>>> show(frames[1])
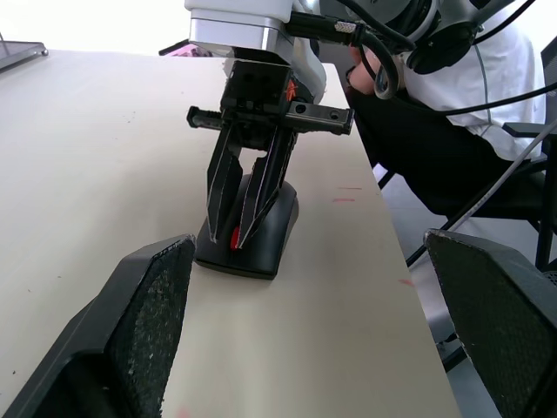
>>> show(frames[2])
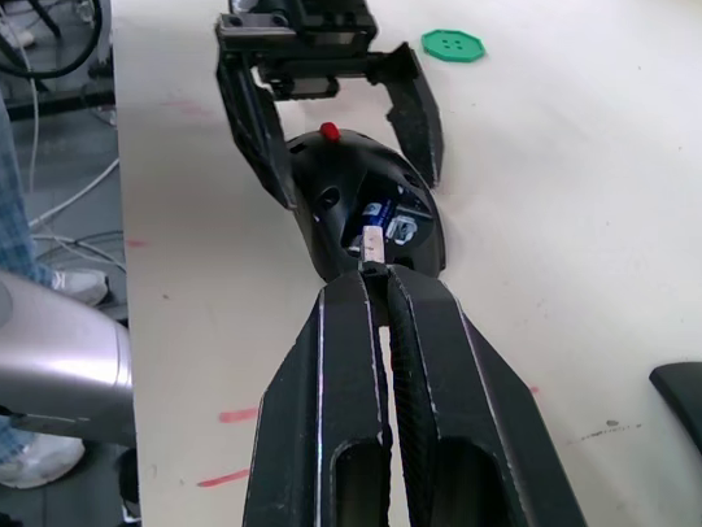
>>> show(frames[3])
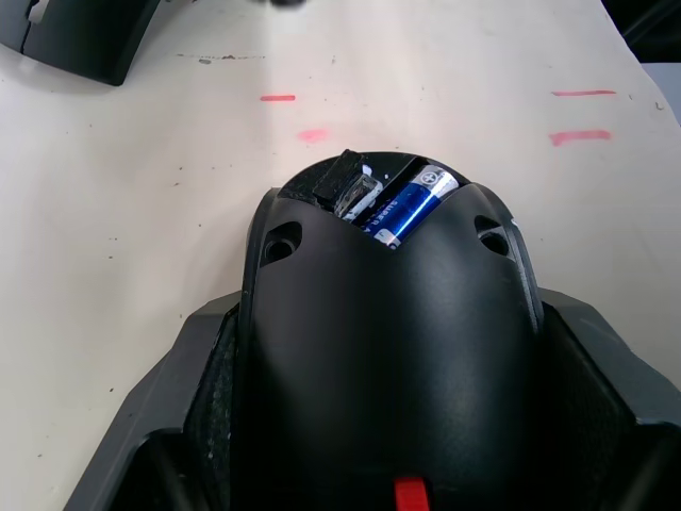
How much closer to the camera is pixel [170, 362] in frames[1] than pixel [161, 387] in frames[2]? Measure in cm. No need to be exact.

10 centimeters

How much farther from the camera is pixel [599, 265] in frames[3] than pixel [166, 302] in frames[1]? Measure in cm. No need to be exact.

4 centimeters

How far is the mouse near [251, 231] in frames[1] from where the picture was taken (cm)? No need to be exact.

20 centimeters

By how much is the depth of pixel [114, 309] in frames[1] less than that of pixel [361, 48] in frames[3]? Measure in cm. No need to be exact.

9 centimeters

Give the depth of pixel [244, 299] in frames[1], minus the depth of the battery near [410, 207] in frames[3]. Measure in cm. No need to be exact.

13 centimeters

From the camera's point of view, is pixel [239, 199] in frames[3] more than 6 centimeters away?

Yep

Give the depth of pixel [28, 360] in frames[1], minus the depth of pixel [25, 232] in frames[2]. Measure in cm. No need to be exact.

-78 centimeters

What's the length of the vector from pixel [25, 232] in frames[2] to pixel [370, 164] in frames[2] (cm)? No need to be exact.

99 centimeters

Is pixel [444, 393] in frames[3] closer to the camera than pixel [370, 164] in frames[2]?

Yep

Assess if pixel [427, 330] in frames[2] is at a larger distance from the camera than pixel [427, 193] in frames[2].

Nope

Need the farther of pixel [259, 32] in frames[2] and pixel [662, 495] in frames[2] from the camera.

Pixel [259, 32] in frames[2]

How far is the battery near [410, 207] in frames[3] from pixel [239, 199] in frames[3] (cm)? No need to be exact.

5 centimeters

